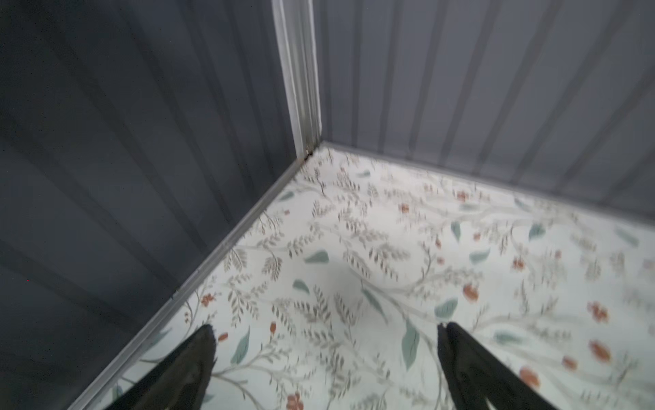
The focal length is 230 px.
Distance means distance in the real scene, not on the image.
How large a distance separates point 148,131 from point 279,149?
22.5cm

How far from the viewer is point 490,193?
342 millimetres

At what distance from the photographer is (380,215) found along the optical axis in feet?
1.072

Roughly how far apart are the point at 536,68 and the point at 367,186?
0.249 m

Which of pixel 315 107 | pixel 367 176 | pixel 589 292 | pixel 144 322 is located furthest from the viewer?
pixel 315 107

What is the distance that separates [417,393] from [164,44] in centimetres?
38.2

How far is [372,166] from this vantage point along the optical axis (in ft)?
1.317

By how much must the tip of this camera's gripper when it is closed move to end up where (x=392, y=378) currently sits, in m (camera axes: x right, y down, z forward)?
(0.057, 0.091, 0.108)

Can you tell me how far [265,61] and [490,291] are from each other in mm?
411

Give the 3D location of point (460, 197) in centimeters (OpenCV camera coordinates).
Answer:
(19.6, -1.1, 34.0)

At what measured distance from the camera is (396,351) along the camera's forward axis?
215 millimetres

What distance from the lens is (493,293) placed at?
0.804 feet

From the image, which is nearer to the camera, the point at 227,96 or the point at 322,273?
the point at 322,273

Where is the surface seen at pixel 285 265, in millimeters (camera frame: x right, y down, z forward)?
(-52, 68, 281)

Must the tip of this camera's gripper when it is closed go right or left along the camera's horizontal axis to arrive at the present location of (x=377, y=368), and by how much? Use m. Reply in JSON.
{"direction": "right", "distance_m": 0.045}

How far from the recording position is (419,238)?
0.975 ft

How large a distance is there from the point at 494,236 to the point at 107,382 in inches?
17.75

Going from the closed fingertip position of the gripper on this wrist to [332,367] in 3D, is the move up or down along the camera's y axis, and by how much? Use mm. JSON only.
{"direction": "down", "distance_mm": 87}

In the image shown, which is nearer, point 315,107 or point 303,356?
point 303,356

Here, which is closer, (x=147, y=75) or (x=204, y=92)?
(x=147, y=75)

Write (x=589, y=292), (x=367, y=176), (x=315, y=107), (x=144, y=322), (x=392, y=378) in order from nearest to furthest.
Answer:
(x=392, y=378), (x=589, y=292), (x=144, y=322), (x=367, y=176), (x=315, y=107)

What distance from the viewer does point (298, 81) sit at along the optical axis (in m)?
0.411

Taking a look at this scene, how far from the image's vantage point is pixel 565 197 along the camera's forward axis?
33.9 centimetres

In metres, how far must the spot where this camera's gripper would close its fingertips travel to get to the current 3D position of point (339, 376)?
0.145

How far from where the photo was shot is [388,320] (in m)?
0.234

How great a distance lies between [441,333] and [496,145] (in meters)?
0.367

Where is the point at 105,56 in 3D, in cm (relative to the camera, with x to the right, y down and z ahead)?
(-18.6, -11.6, 19.2)
